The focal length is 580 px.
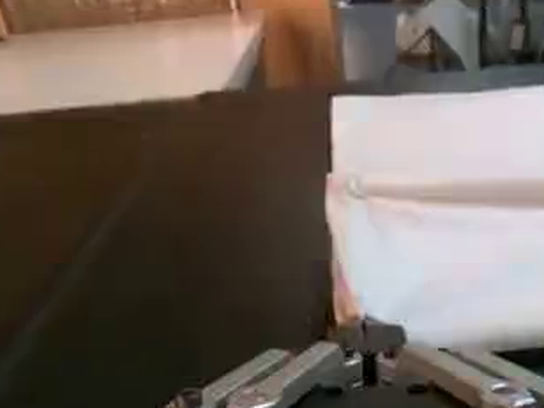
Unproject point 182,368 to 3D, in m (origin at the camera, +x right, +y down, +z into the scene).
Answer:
(-0.037, 0.070, 0.255)

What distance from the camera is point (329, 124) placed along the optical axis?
493 millimetres

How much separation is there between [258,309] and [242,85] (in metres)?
0.489

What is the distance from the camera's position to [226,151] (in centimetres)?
47.2

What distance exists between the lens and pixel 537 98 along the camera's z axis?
17.90 inches

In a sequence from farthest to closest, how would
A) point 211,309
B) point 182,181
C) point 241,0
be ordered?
point 241,0 → point 182,181 → point 211,309

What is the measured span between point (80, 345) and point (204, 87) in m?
0.415

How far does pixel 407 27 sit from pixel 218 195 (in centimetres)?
370.6

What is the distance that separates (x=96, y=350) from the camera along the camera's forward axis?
27.6cm

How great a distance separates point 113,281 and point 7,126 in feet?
1.174

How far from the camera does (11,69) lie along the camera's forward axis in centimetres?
87.0

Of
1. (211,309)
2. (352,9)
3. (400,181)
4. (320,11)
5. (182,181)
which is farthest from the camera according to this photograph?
(352,9)

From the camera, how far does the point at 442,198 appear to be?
0.355 m

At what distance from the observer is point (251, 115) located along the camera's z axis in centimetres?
53.9

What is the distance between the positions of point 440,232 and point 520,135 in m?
0.145

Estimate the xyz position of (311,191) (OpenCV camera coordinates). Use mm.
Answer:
(27, -8, 387)

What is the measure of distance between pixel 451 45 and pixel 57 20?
7.928 ft

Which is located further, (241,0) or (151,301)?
(241,0)

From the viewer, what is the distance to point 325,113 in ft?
1.695

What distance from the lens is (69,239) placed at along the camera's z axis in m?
0.379

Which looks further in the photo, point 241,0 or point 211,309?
point 241,0

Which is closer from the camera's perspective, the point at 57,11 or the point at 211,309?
the point at 211,309

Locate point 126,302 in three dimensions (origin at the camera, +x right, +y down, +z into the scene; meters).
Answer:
(-0.073, 0.050, 0.307)
